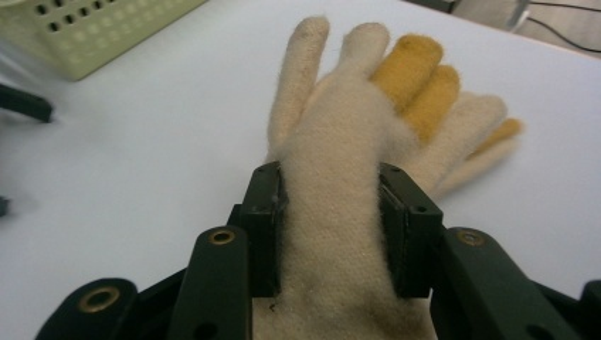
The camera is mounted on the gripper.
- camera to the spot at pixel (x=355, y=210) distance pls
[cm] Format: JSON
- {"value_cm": 8.6}
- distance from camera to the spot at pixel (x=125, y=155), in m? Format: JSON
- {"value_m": 0.258}
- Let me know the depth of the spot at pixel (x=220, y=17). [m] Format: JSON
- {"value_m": 0.369}
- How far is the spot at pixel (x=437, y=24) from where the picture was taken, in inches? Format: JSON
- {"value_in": 13.6}
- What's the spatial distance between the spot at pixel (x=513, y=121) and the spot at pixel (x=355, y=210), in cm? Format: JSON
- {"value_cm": 21.4}
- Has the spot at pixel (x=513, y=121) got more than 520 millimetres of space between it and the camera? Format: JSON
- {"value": false}
